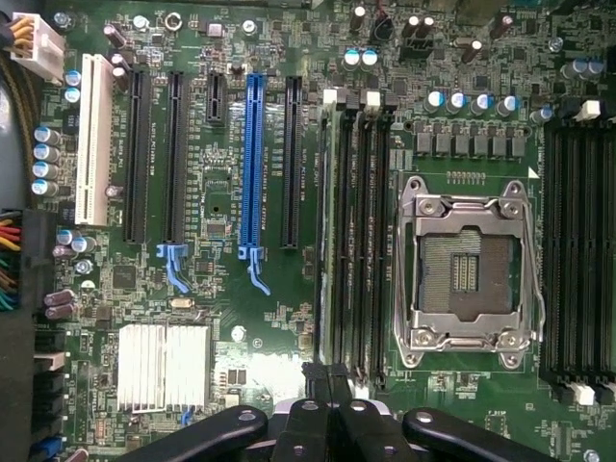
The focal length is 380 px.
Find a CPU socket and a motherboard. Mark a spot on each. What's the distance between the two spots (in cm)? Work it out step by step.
CPU socket: at (465, 274), depth ≈ 20.4 cm
Motherboard: at (367, 187), depth ≈ 20.4 cm
Offset across the image ≈ 7.1 cm
Depth offset = 20.4 - 20.4 = 0.0 cm
Total distance = √(offset across the image² + depth offset²) = √(7.1² + 0.0²) = 7.1 cm
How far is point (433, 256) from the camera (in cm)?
20.3
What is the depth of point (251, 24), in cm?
20.4
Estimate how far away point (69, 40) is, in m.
0.20
